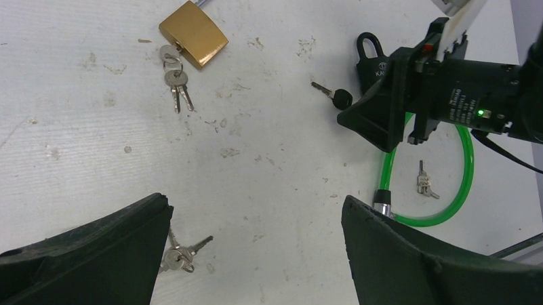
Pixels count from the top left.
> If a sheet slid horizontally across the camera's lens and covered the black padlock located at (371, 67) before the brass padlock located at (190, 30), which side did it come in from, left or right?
Right
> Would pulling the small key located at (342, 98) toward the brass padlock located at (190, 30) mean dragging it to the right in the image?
No
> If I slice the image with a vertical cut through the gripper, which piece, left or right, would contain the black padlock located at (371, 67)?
Right
